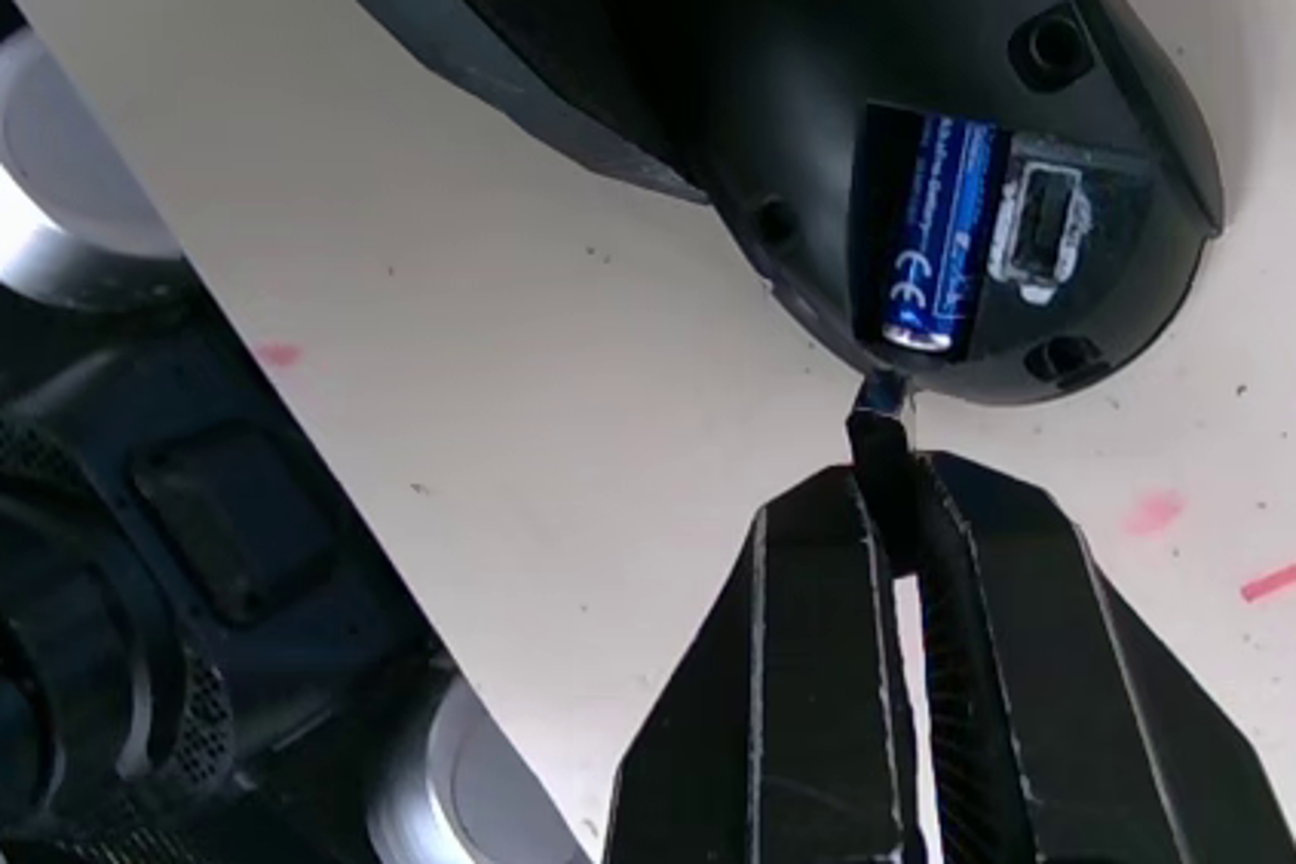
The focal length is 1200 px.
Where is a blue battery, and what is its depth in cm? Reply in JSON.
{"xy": [936, 265], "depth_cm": 15.8}
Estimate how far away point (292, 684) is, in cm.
35.4
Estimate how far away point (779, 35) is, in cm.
14.9
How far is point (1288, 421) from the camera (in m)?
0.171
